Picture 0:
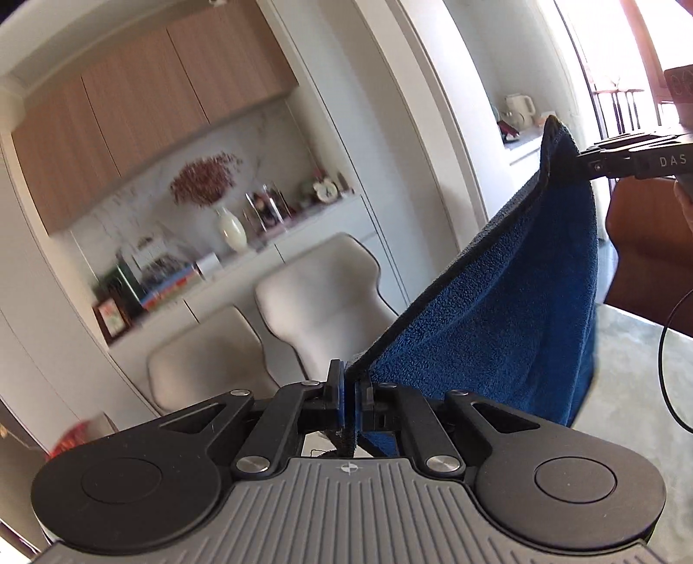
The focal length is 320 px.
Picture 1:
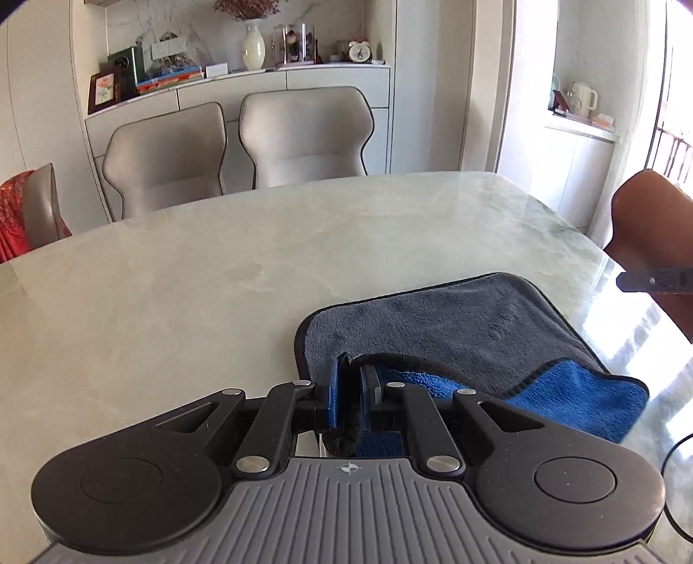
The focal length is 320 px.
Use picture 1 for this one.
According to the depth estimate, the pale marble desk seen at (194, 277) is 0.4m from the camera.
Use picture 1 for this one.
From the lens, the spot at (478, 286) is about 0.3m away.
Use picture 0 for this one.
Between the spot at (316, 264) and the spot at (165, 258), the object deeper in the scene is the spot at (165, 258).
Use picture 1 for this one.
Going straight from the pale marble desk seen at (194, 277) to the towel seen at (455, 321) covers 0.3m.
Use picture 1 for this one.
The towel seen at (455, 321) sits 0.3m from the camera.
